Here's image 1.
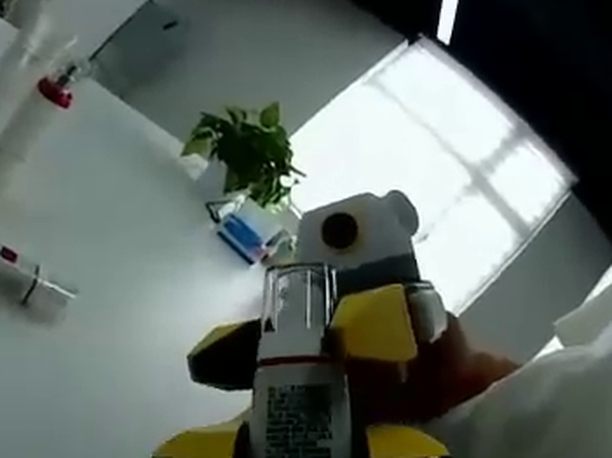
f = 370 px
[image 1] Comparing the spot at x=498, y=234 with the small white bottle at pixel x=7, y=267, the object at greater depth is the spot at x=498, y=234.
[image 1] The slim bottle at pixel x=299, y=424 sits 8.5 centimetres from the camera.
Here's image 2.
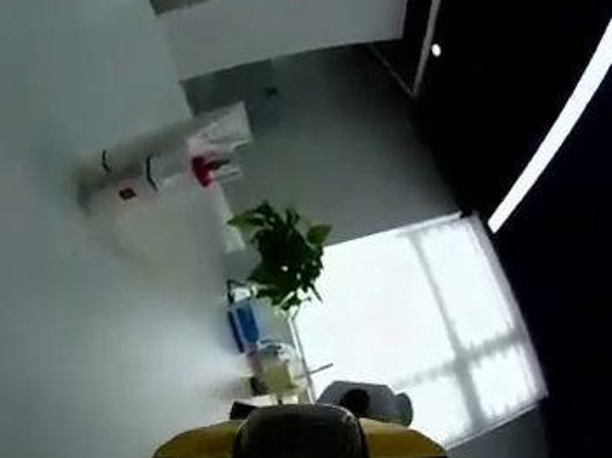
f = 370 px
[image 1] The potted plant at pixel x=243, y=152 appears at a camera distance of 113.3 centimetres.
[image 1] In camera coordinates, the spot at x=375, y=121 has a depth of 264.3 centimetres.
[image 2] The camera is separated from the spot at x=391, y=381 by 244.9 centimetres.
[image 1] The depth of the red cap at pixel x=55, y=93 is 26.6 centimetres.
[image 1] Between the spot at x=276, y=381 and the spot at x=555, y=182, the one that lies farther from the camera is the spot at x=555, y=182.
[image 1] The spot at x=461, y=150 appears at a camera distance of 253.8 centimetres.
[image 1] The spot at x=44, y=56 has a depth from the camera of 23.7 centimetres.
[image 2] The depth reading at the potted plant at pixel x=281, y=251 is 125.0 centimetres.
